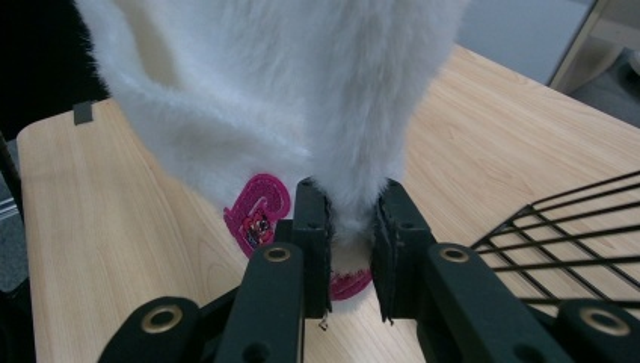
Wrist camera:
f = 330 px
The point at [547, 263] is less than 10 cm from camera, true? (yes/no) No
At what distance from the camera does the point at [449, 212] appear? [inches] Roughly 11.8 in
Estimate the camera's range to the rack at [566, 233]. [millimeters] Roughly 278 mm
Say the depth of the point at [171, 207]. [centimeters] Roughly 30.8 cm
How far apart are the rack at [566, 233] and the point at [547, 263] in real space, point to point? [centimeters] Roughly 5.3 cm
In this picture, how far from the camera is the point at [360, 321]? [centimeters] Roughly 23.6 cm
